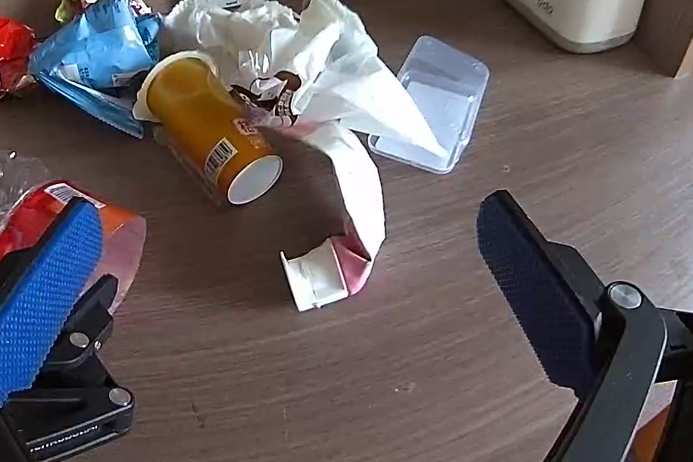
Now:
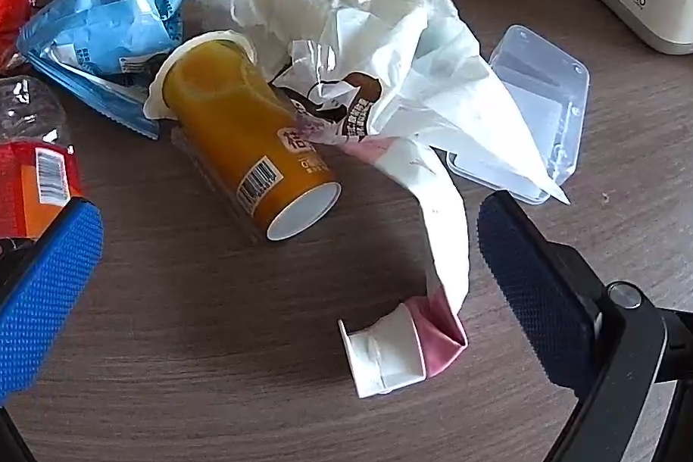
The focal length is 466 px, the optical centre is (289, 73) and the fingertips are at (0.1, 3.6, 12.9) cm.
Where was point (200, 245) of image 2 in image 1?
[179, 213]
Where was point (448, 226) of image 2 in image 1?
[362, 185]
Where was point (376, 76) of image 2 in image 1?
[297, 72]
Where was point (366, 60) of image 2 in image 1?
[290, 62]
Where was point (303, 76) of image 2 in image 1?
[246, 75]
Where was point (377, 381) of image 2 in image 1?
[310, 294]
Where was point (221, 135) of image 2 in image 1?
[191, 127]
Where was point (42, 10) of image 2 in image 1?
[48, 39]
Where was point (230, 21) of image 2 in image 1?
[196, 43]
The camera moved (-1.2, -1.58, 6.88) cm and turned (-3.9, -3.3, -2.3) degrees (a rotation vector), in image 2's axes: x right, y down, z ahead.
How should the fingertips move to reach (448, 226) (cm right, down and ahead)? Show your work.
In image 1: (362, 185)
Lens distortion: too large to triangulate
Depth by eye ≈ 15.2 cm
Right of the camera ≈ 5.7 cm
Down from the camera ≈ 5.4 cm
Offset = (right, down, depth) - fingertips = (5.7, 5.4, 15.2) - (0.1, 3.6, 12.9) = (5.6, 1.8, 2.3) cm
Is that point where the fingertips would close? no
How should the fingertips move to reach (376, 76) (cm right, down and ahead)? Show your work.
In image 1: (297, 72)
Lens distortion: small
With the camera's turn undone = (297, 72) rotated by (3.9, 3.3, 2.3) degrees = (325, 41)
Parallax in x = 325 - 376 = -51 px
Pixels from centre = 325 - 289 = 36 px
Depth = (focal length · move right - pixels from centre · move ahead) / parallax = (466 · (-1.2) - 36 · 6.88) / (-51) = (-559.2 - 247.68) / (-51) = -806.88 / (-51) = 15.8 cm
Right of the camera = (x - centre x) · depth / focal length = (376 - 289) · 15.8 / 466 = 2.9 cm
Down from the camera = (y - centre y) · depth / focal length = (76 - 73) · 15.8 / 466 = 0.1 cm
Offset = (right, down, depth) - fingertips = (2.9, 0.1, 15.8) - (0.1, 3.6, 12.9) = (2.8, -3.5, 2.9) cm
Is that point where the fingertips would close? no
